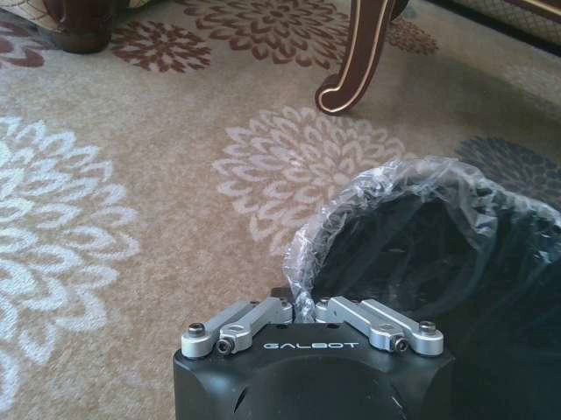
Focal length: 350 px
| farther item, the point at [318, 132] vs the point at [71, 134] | The point at [318, 132]. |
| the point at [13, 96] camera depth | 56 centimeters. |
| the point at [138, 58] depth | 72 centimeters. |
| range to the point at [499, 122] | 95 centimeters. |
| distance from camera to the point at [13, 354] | 35 centimeters. |
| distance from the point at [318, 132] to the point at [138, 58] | 41 centimeters. |
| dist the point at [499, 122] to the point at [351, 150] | 54 centimeters. |
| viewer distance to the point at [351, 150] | 70 centimeters. |
